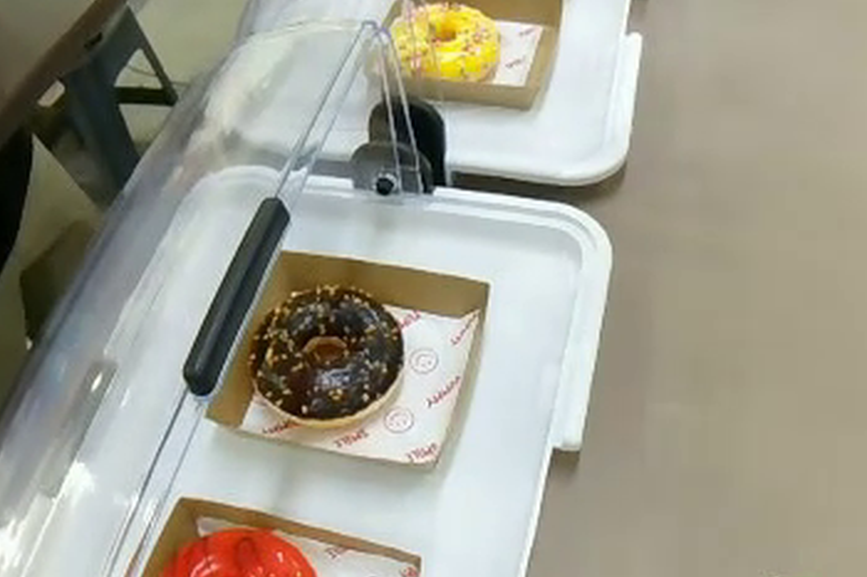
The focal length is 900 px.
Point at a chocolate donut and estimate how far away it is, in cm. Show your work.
Pixel: (328, 347)
Edge pixels: (251, 355), (402, 355)
Apparent size = 402 − 251 = 151 px
Real size ≈ 9.1 cm
Distance from the camera = focal length × real size ÷ apparent size = 900 × 9.1 ÷ 151 = 54.2 cm
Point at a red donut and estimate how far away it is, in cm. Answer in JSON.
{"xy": [239, 573], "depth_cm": 45.2}
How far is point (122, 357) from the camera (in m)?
0.364
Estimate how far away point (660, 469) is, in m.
0.509
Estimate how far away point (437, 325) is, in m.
0.564
